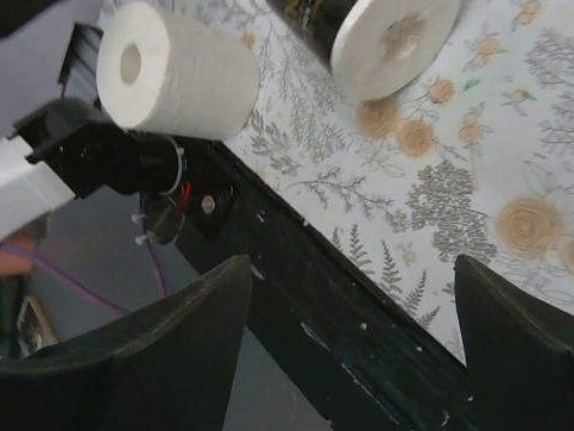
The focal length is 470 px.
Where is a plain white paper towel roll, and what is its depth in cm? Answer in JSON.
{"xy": [174, 76], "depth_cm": 37.7}
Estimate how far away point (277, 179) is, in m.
0.437
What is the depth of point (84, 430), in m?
0.060
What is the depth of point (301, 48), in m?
0.421
